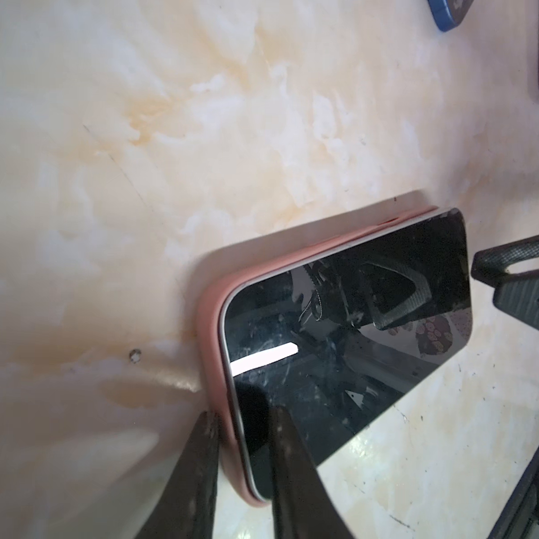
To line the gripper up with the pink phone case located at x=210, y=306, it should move 1 cm left and 3 cm up.
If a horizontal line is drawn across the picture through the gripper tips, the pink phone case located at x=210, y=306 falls above it.
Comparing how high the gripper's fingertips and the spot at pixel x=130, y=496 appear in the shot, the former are higher.
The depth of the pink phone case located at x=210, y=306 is 9 cm.
